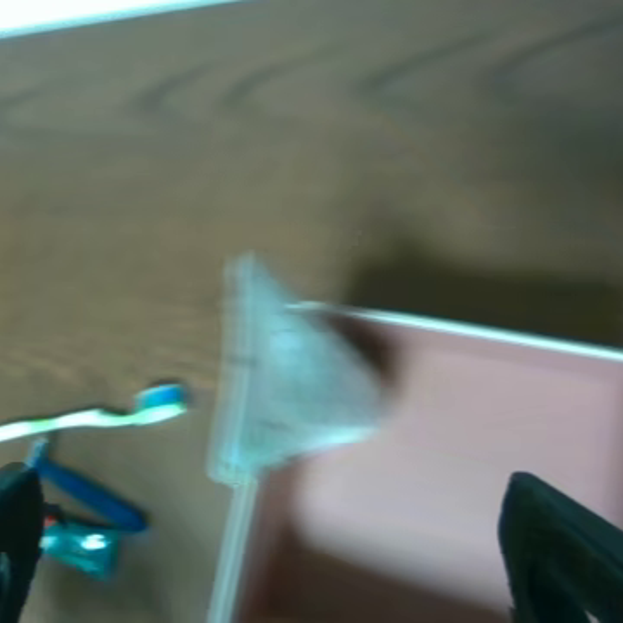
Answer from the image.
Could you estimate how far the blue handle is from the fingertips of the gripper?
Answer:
14.8 in
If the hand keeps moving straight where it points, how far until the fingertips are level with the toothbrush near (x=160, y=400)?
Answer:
11.3 in
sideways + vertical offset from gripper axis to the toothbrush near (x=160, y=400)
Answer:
left by 3.2 in; down by 6.6 in
